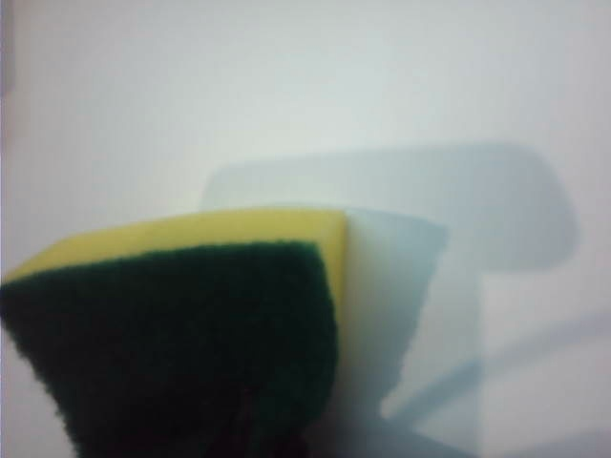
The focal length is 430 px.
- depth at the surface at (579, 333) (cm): 6.8
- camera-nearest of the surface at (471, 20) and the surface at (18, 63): surface at (471, 20)
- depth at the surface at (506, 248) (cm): 7.3
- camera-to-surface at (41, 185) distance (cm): 14.7
